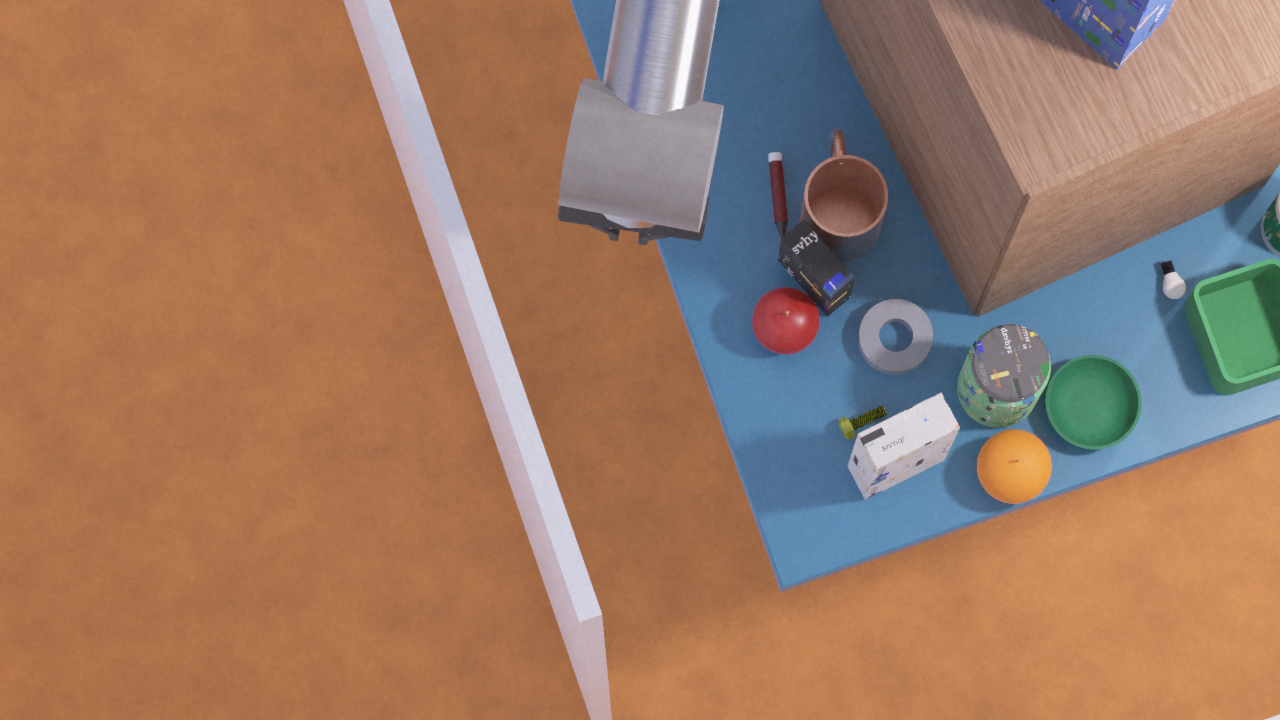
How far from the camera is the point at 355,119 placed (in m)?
4.244

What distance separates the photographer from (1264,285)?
3.530 meters

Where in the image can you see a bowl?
(1093, 402)

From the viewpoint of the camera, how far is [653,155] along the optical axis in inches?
118.43

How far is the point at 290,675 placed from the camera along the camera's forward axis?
412.5 cm

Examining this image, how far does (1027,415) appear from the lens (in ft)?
11.483

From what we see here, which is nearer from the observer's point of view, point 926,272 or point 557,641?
point 926,272

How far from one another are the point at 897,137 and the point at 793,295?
0.179 metres

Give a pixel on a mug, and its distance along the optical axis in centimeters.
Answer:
[845,202], 354.5 centimeters

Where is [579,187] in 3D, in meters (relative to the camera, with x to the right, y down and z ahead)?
(-0.049, -0.139, 3.026)

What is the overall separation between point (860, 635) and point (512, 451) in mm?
793

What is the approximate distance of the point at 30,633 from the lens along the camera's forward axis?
4.134m

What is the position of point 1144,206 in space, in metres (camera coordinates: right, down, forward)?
(0.452, -0.137, 3.351)

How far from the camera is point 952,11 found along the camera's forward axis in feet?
10.112

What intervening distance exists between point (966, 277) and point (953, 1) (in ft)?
1.477

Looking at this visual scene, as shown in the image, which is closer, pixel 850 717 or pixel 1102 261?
pixel 1102 261

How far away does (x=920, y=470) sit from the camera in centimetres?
348.6

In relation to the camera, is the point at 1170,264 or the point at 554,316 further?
the point at 554,316

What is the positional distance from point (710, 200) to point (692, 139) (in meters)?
0.540
